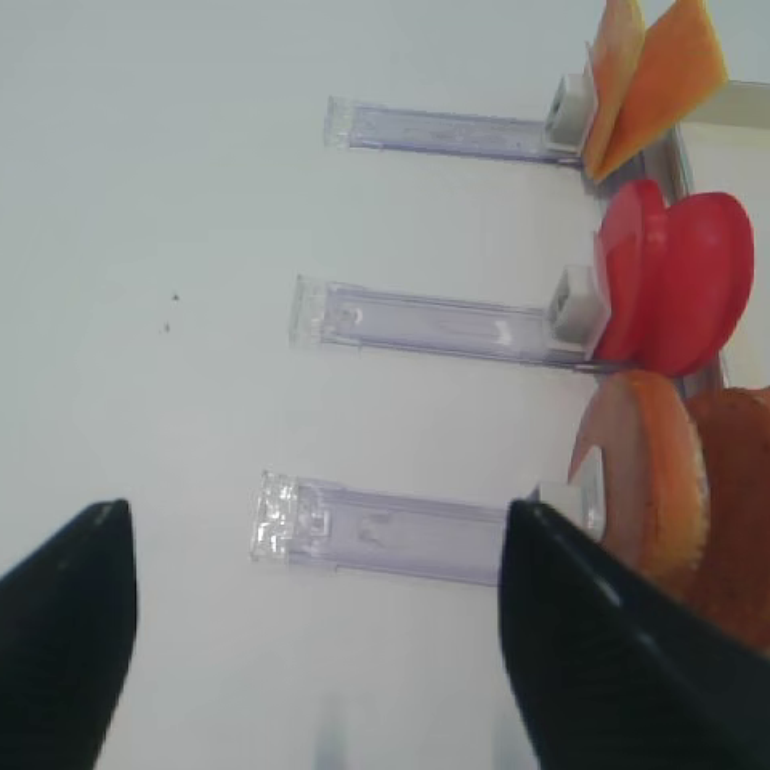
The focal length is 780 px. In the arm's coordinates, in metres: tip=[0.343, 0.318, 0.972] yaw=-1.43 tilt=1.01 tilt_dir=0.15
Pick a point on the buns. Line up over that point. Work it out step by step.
Buns: pixel (721, 499)
Spot straight below the gripper: (324, 762)
Gap right in the picture ≈ 0.138 m
Gap up in the picture ≈ 0.070 m
Picture right, in the arm's axes = (cos(yaw), sin(yaw)) = (cos(-1.43), sin(-1.43)) = (0.140, -0.990)
Picture up, in the arm's axes = (-sin(yaw), cos(yaw)) = (0.990, 0.140)
Move = gap right × picture right + gap up × picture up = 0.138 × (0.140, -0.990) + 0.070 × (0.990, 0.140) = (0.089, -0.127) m
Target = tip + move = (0.343, 0.318) + (0.089, -0.127) = (0.432, 0.191) m
Distance to move = √(0.089² + (-0.127)²) = 0.155 m
Lined up before moving (within 0.02 m)? 0.155 ≥ 0.02, so no
